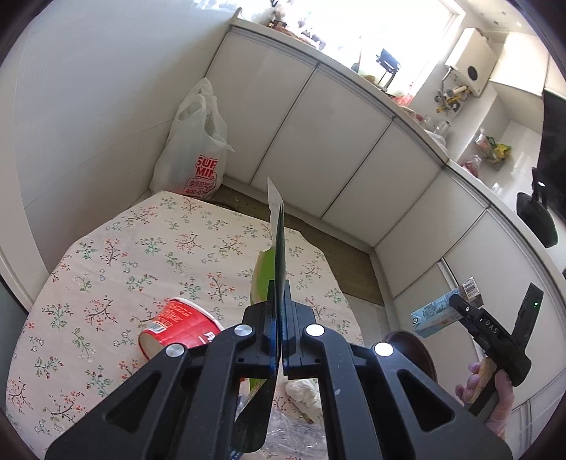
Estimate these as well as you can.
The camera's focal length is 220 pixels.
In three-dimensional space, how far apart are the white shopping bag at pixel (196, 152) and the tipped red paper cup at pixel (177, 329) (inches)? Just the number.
26.6
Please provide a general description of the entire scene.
The photograph shows a kitchen in which a table with a small floral pattern stands before pale cabinets and a countertop. Several items rest on the table, and dark gripper jaws extend into the foreground. At the right, a hand is visible beside another dark gripping device that holds a light-coloured object.
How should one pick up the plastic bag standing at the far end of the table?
Gently, by its upper handles.
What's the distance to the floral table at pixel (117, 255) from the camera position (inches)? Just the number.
11.6
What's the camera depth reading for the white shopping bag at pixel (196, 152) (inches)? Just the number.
28.2
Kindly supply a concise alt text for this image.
Dark gripper jaws reach over a flower-patterned table in a kitchen with pale cabinets.
